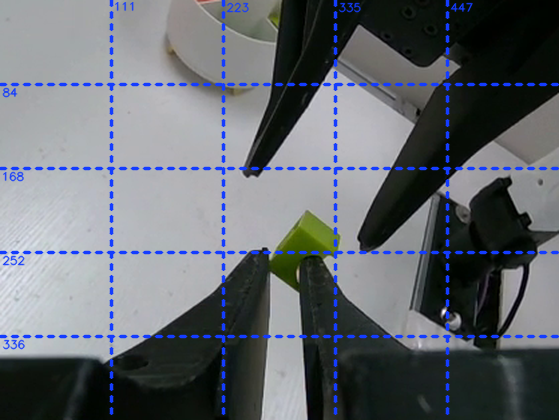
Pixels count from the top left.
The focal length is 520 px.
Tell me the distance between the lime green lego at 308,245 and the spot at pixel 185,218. 15.4 inches
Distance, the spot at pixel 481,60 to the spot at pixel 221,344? 4.9 inches
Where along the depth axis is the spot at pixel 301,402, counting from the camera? 18.6 inches
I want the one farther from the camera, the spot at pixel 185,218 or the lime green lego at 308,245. the spot at pixel 185,218
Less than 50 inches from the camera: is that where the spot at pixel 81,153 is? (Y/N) Y
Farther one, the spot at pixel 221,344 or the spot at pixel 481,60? the spot at pixel 481,60
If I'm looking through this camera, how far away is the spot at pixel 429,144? 6.2 inches
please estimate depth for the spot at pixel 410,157 6.6 inches
